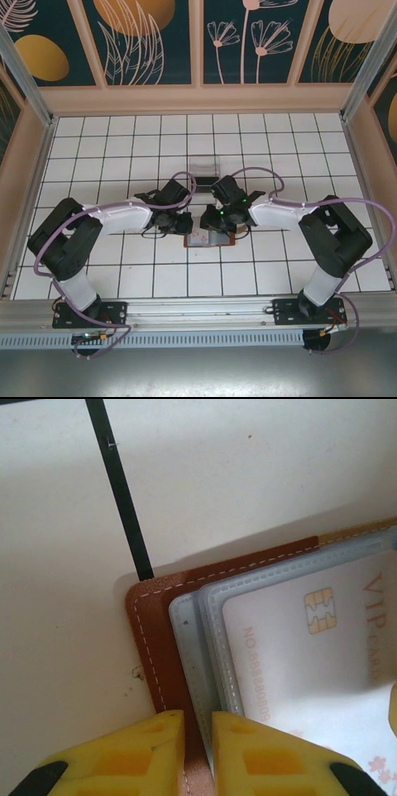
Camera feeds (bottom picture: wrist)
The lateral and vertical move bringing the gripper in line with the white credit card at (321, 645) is 34 millimeters right and 21 millimeters up.
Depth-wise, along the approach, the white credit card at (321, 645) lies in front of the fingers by 9 millimeters.
